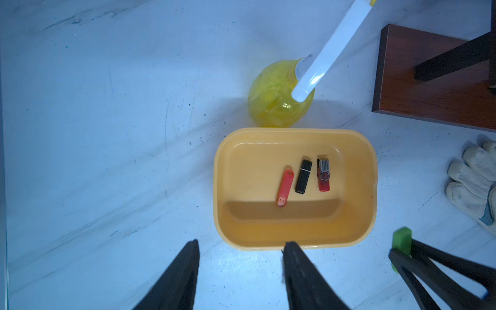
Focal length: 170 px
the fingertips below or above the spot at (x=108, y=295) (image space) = above
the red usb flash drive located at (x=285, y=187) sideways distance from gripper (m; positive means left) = -0.07
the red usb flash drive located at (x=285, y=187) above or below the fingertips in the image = above
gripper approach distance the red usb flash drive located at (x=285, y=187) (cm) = 19
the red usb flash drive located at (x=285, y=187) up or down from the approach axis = down
